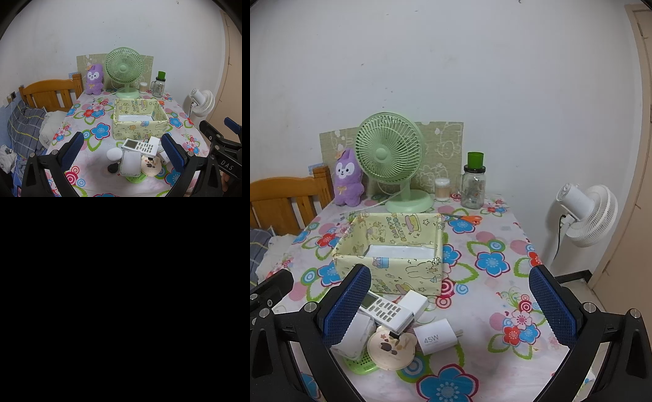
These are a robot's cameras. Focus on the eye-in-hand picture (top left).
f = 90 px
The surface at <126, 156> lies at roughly 24.8cm from the camera.
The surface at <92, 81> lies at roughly 60.2cm from the camera.
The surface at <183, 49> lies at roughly 55.9cm from the camera.
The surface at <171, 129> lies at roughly 38.1cm from the camera.
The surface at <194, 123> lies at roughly 108.1cm from the camera.
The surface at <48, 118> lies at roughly 49.4cm from the camera.
